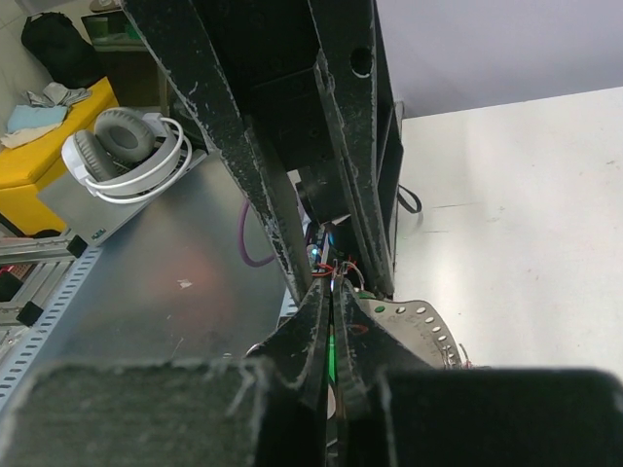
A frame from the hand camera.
| the surface at (x=227, y=119) depth from viewpoint (inches) | 5 |
| the surface at (x=551, y=319) depth from viewpoint (inches) | 15 |
| the surface at (x=5, y=158) depth from viewpoint (inches) | 90 |
